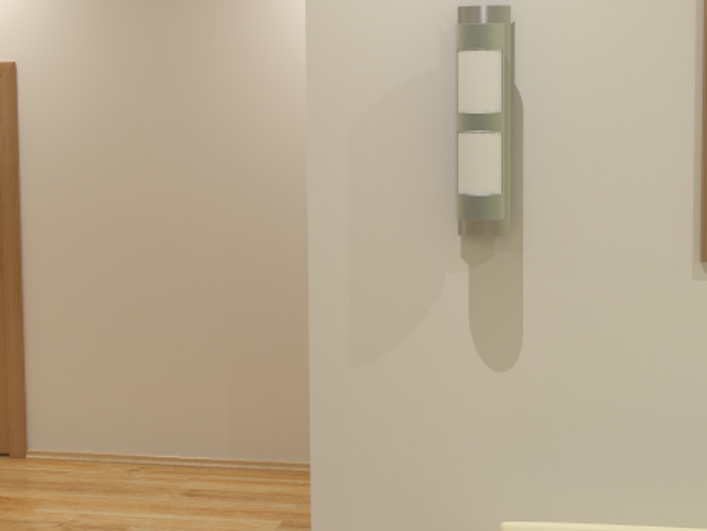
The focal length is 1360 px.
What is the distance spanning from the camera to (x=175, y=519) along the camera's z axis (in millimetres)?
6268

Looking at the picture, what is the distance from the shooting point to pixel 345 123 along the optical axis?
3530 mm

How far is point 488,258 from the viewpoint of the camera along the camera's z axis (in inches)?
137

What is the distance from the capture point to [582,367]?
3469 mm

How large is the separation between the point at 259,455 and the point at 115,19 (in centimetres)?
237

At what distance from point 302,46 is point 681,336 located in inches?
149

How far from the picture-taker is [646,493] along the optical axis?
347 centimetres

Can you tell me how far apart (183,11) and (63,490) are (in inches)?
97.2

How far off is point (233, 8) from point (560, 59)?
3.73 m

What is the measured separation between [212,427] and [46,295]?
3.71 feet

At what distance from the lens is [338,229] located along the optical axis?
140 inches

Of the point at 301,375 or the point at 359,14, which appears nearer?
the point at 359,14

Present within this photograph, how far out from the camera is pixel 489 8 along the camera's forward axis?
3.38m

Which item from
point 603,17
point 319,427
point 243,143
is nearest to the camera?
point 603,17

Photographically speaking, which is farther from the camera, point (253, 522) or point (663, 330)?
point (253, 522)

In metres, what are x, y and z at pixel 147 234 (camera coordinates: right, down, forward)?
(-1.07, -0.16, 7.09)

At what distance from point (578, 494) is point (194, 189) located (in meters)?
3.90

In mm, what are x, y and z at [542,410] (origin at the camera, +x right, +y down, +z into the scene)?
(486, 373, 3504)

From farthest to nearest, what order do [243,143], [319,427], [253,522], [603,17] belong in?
[243,143]
[253,522]
[319,427]
[603,17]

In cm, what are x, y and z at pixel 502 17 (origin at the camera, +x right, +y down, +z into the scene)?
(37, -62, 338)

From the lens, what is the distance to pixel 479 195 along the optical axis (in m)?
3.34

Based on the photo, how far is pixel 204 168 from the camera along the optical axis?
6984 millimetres

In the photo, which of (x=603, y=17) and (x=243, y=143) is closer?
(x=603, y=17)
